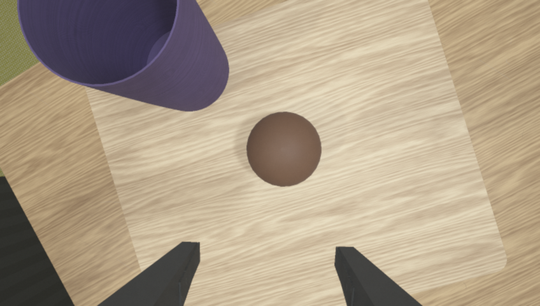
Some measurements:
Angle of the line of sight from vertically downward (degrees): 4 degrees
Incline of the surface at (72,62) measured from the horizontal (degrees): 90 degrees
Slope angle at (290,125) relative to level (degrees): 37 degrees
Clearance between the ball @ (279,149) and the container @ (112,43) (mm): 50 mm
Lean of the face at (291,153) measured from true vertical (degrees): 78 degrees
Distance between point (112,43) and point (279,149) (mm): 164 mm
